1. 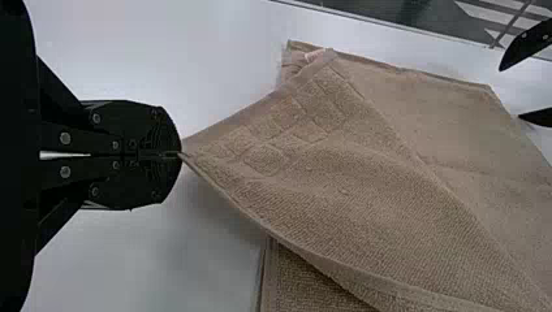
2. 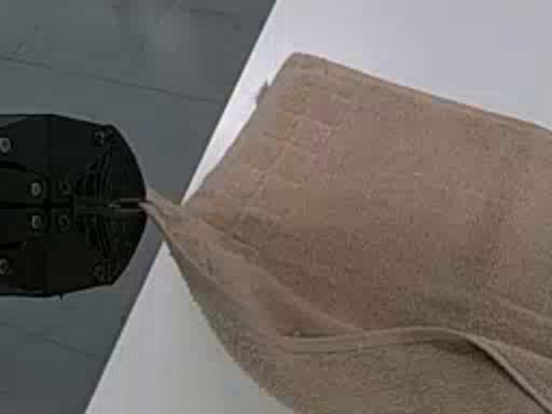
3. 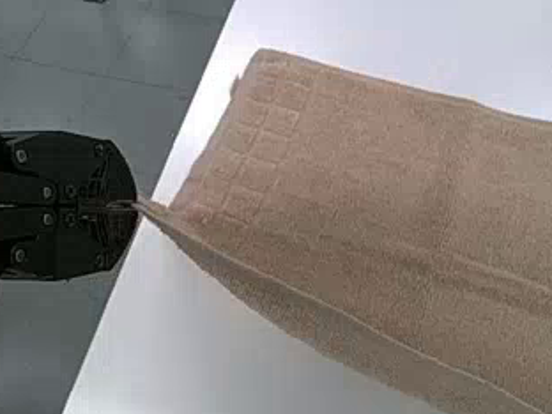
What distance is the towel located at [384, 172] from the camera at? Approximately 32.7 cm
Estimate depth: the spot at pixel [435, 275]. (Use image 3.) Approximately 28.6 cm
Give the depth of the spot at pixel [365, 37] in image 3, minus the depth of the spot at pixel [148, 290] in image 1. 22.9 cm
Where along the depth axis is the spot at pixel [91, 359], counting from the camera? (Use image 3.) Approximately 27.4 cm
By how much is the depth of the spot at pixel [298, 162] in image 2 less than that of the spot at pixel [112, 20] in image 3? 125.9 cm
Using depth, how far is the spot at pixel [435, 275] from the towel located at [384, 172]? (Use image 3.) Approximately 9.3 cm
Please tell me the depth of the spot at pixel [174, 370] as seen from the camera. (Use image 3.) Approximately 27.0 cm
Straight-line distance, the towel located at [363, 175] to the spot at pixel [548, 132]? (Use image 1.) Approximately 33.9 cm
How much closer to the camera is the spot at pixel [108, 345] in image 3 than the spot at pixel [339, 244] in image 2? 5.1 cm
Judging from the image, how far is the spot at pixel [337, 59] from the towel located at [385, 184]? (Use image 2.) Approximately 13.8 cm
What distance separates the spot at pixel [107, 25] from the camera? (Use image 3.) Approximately 161.2 cm
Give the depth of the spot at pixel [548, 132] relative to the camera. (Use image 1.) Approximately 39.8 cm
